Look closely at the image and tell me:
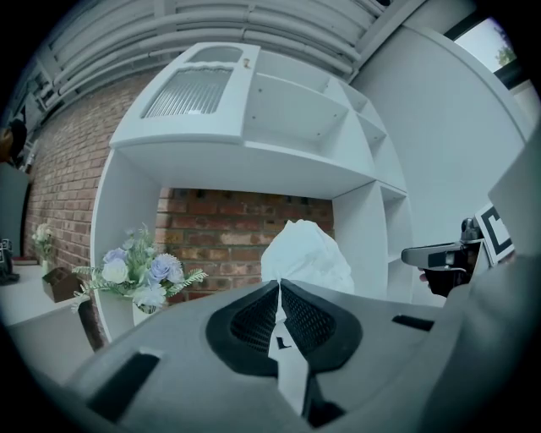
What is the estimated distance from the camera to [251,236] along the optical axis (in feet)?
1.599

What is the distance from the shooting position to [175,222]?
1.355ft

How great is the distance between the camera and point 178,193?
1.414ft

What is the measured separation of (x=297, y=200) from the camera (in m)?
0.568

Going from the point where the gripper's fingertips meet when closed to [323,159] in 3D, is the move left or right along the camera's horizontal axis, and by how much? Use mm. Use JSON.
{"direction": "right", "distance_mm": 102}

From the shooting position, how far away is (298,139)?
556mm

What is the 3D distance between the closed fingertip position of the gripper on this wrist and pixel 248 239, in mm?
389

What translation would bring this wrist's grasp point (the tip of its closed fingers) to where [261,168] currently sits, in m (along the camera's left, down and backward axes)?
(0.038, -0.171, -0.188)

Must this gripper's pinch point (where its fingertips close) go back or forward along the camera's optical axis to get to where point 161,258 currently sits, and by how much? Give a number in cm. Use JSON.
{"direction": "forward", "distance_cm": 8.1}

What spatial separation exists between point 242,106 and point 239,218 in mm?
367

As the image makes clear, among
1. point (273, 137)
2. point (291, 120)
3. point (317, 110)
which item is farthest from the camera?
point (273, 137)

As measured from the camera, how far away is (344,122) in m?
0.411

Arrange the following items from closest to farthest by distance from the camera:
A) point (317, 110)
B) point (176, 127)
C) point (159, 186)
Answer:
point (176, 127), point (159, 186), point (317, 110)

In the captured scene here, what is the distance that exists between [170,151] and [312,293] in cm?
32.5

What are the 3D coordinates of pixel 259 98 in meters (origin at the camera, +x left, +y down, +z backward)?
(0.054, -0.422, -0.357)

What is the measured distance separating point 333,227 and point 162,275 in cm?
65.6

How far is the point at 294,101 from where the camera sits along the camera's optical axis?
1.219ft

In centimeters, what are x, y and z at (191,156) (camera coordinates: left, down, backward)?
(17.3, -12.8, -22.6)

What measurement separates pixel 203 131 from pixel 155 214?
34.0cm

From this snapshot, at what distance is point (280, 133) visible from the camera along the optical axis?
1.736 feet

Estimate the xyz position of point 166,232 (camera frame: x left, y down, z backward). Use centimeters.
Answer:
(40.7, 6.0, -39.7)

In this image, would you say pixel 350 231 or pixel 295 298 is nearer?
pixel 295 298

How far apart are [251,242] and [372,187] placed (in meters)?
0.466

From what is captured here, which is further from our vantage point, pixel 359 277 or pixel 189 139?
pixel 359 277

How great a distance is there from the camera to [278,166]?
0.287 m

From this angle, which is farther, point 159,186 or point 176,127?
point 159,186

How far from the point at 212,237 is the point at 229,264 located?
119 mm
